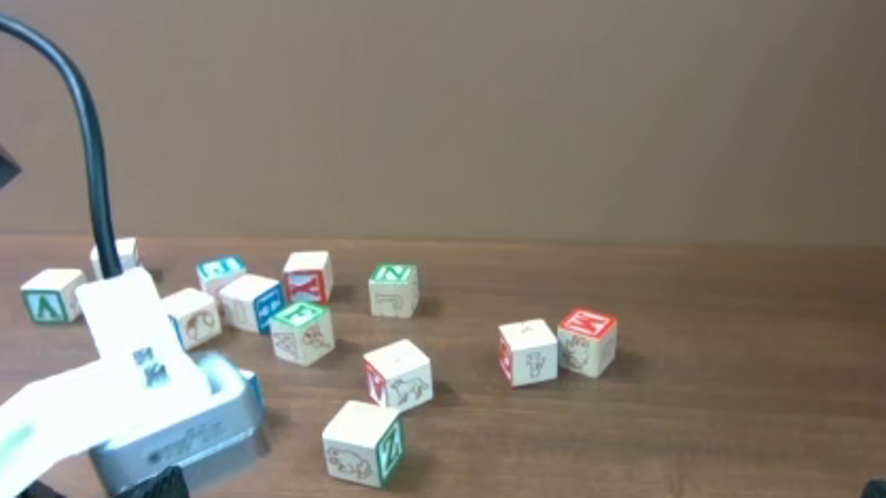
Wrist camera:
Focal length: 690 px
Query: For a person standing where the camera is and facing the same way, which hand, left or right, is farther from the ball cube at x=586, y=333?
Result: left
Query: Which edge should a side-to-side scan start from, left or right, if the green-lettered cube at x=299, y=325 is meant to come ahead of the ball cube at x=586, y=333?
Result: left
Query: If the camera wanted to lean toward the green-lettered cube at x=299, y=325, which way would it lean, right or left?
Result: left
